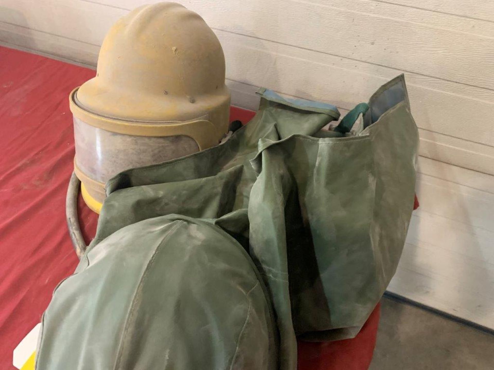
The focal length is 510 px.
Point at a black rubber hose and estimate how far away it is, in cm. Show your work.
Pixel: (74, 216)
Endpoints: (72, 173), (79, 258)
Apparent span = √((79 - 72)² + (258 - 173)²) = 85 px
Physical span ≈ 15.0 cm
Distance from the camera = focal length · physical span / apparent span = 510 · 15.0 / 85 = 90.0 cm
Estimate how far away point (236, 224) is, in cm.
69.7
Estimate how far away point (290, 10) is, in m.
1.016
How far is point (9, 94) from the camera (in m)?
1.171
